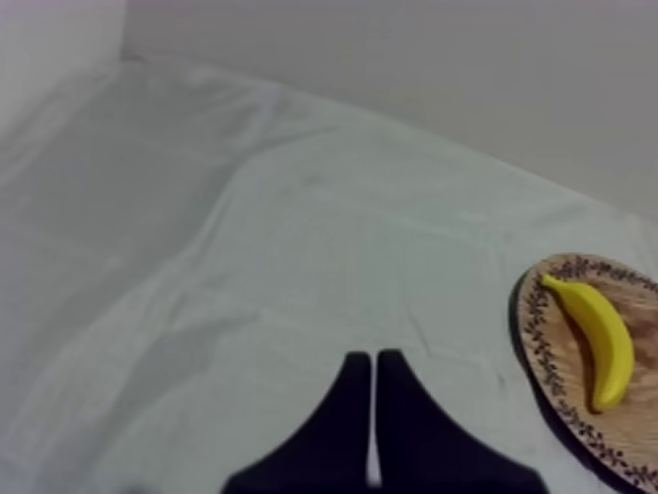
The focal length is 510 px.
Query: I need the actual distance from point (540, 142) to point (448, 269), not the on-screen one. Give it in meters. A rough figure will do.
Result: 0.29 m
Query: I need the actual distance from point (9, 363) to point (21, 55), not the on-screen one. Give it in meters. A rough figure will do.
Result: 0.35 m
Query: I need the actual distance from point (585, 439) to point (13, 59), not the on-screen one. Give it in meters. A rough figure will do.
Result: 0.64 m
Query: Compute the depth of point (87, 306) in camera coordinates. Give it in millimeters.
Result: 341 mm
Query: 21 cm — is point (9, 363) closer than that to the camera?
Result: Nope
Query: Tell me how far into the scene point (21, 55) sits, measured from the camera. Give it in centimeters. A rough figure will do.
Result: 45 cm
